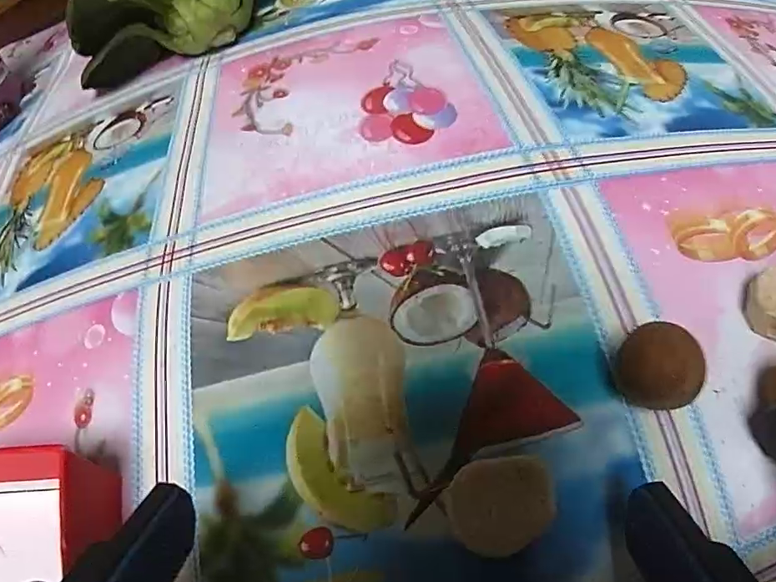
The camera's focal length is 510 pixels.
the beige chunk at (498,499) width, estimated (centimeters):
2.5
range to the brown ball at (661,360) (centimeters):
11.1
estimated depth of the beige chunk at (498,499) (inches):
4.5
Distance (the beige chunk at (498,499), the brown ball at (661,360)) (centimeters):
5.1
